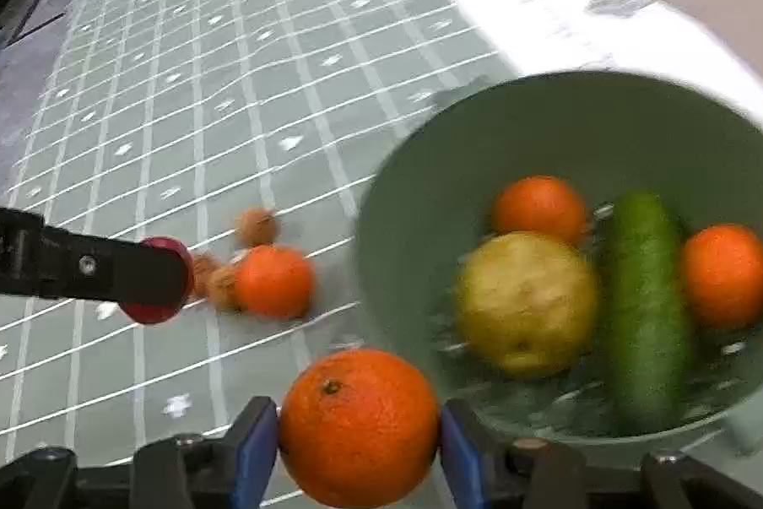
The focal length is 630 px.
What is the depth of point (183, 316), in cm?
37.1
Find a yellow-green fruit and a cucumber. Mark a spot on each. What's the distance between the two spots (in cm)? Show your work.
Yellow-green fruit: pixel (527, 294), depth ~ 24.4 cm
Cucumber: pixel (648, 333), depth ~ 22.8 cm
Offset in the image plane ~ 4.9 cm
Depth offset = 24.4 - 22.8 = 1.6 cm
Total distance = sqrt(offset in the image plane**2 + depth offset**2) = sqrt(4.9**2 + 1.6**2) = 5.2 cm
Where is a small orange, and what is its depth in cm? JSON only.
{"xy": [728, 263], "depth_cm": 22.9}
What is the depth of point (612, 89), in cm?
28.7
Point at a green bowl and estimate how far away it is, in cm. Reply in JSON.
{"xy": [611, 134], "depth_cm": 30.0}
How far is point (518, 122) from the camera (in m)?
0.306
